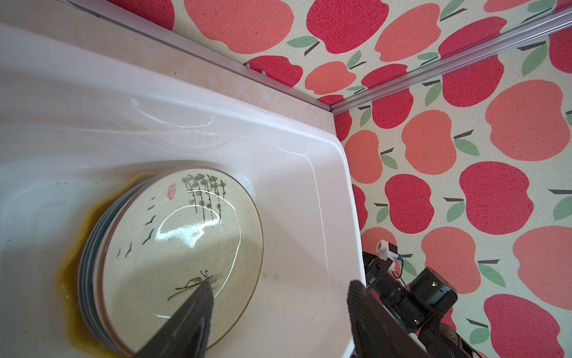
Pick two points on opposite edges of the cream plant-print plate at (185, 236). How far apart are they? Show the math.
Physical size: about 16.9 cm
Edges: (98, 266), (262, 251)
Size in the image = sqrt((262 - 98)^2 + (266 - 251)^2) = 165 px
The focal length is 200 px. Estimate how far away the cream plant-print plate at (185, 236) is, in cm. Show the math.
Distance = focal length * physical size / size in the image = 200 * 16.9 / 165 = 20.5 cm
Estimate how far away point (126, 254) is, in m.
0.177
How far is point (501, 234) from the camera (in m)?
0.545
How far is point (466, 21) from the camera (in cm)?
45.5
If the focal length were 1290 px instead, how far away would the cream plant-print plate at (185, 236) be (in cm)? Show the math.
Distance = focal length * physical size / size in the image = 1290 * 16.9 / 165 = 132.1 cm
